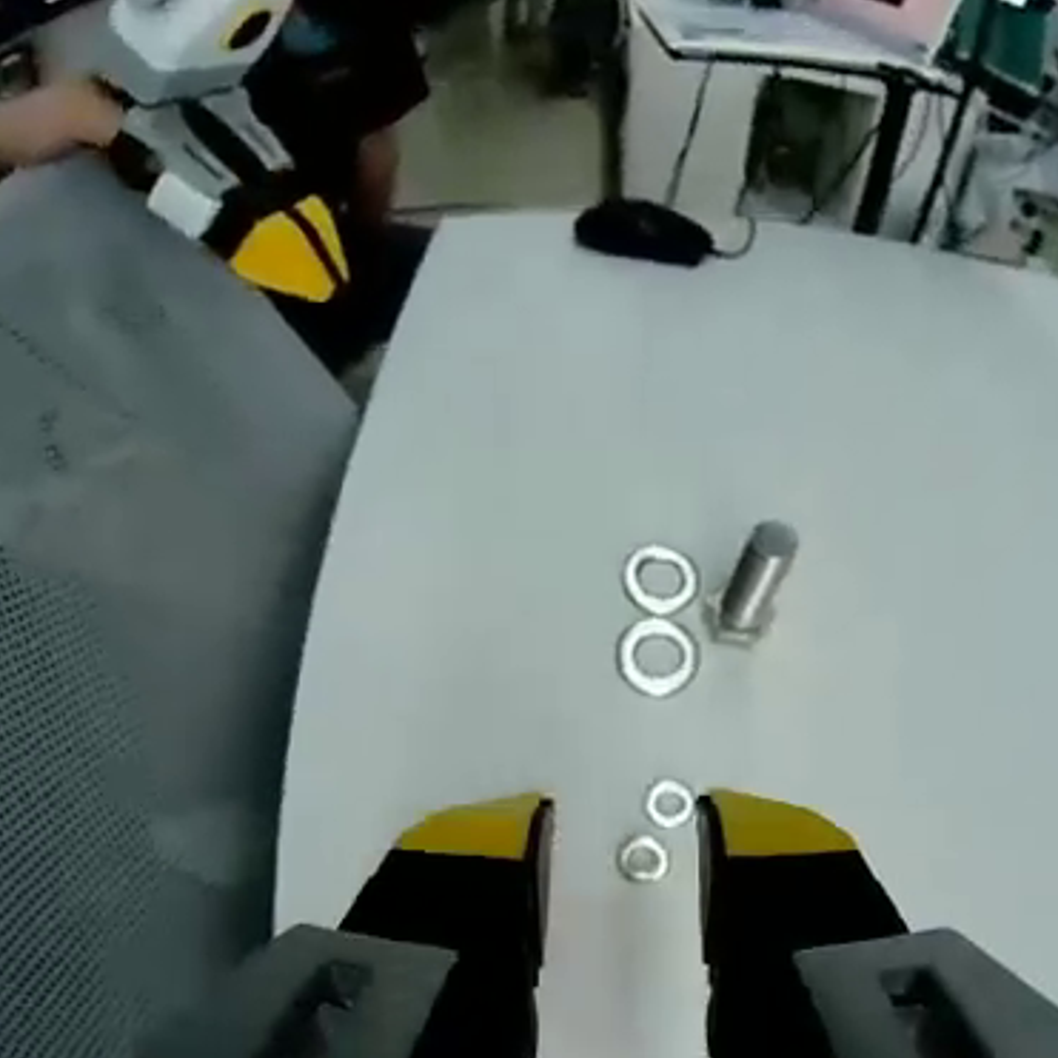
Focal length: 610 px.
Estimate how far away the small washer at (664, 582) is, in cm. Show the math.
Actual size ≈ 3.7 cm
Opposite edges: (625, 563), (694, 597)
Size in pixels = sqrt((694 - 625)^2 + (597 - 563)^2) = 77 px
Depth = focal length * actual size / size in pixels = 610 * 3.7 / 77 = 29.3 cm
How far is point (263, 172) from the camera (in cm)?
21.1
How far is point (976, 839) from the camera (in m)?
0.211
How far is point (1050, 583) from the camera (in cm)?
28.9
